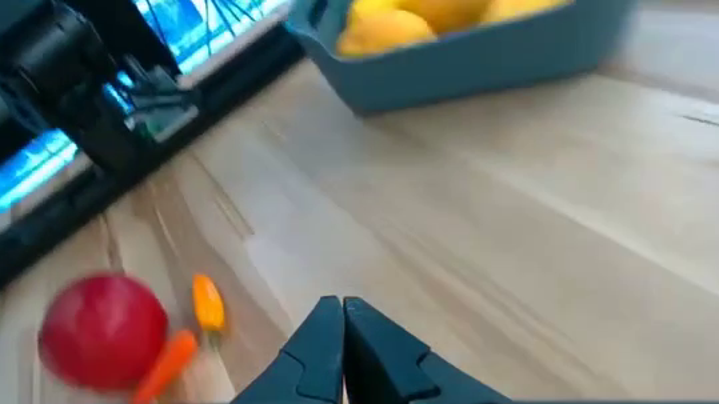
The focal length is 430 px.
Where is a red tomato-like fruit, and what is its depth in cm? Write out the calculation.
Pixel: (102, 338)
Endpoints: (77, 384), (130, 278)
Apparent size = √((130 - 77)² + (384 - 278)²) = 119 px
True size ≈ 6.4 cm
Distance = focal length × true size / apparent size = 430 × 6.4 / 119 = 23.1 cm
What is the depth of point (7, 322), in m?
0.376
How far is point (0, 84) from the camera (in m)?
0.336
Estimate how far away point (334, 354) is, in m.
0.073
